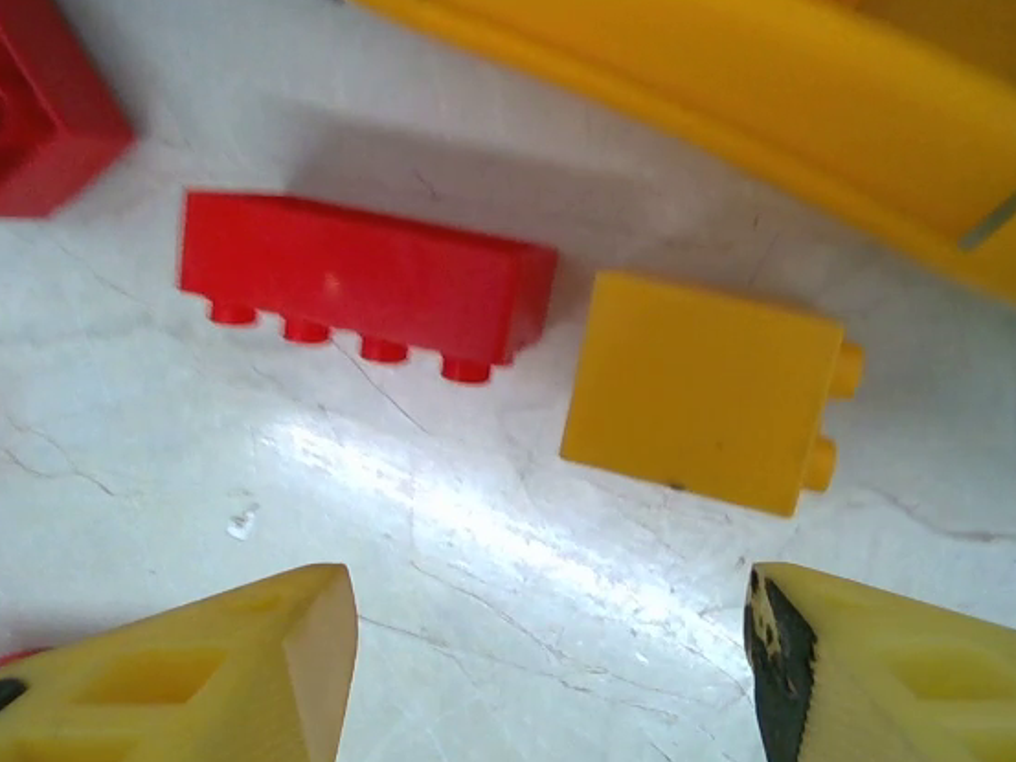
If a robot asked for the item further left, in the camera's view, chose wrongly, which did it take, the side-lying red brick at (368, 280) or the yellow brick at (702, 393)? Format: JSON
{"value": "the yellow brick"}

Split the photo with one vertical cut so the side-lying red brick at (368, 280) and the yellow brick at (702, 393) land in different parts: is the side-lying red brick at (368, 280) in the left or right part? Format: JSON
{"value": "left"}

